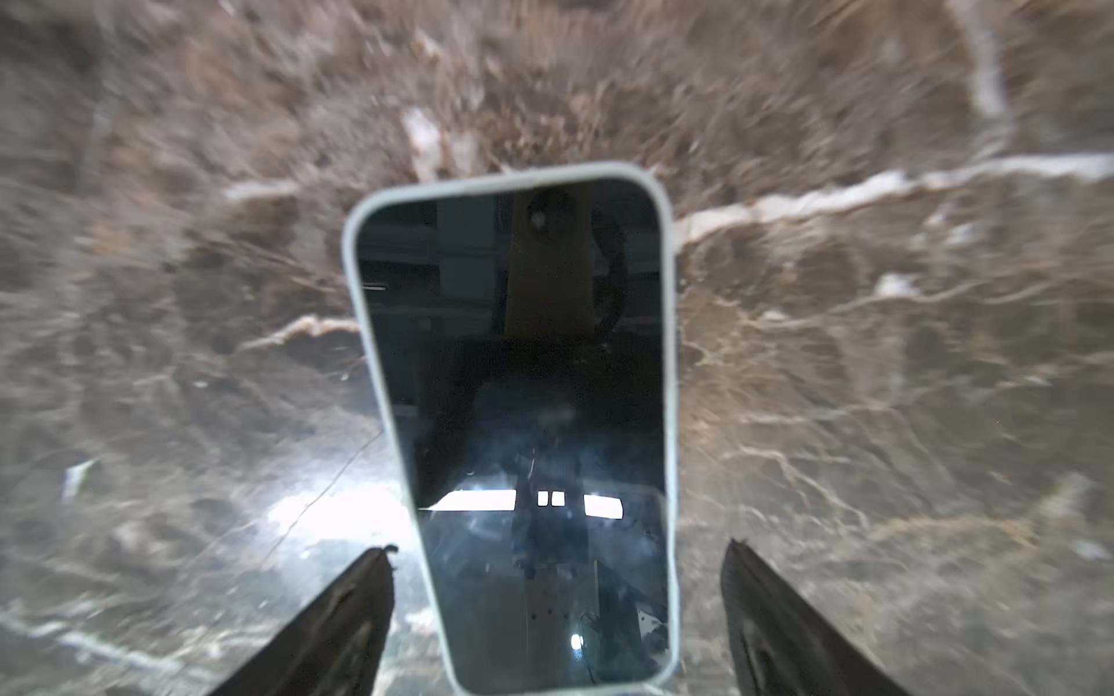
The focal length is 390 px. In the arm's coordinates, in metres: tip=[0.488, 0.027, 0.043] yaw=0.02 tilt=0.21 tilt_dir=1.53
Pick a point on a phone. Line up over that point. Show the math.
Phone: at (512, 274)
Where the gripper would land: (552, 505)
Offset right in the picture ≈ -0.010 m
Offset up in the picture ≈ 0.064 m
Picture right, in the arm's axes = (cos(yaw), sin(yaw)) = (cos(0.02), sin(0.02)) = (1.000, 0.020)
Picture up, in the arm's axes = (-sin(yaw), cos(yaw)) = (-0.020, 1.000)
Move = offset right · picture right + offset up · picture up = -0.010 · (1.000, 0.020) + 0.064 · (-0.020, 1.000) = (-0.011, 0.064) m
Target = tip + move = (0.488, 0.027) + (-0.011, 0.064) = (0.477, 0.091) m
Distance to move = √((-0.011)² + 0.064²) = 0.065 m
Lined up before moving (within 0.02 m)? 0.065 ≥ 0.02, so no
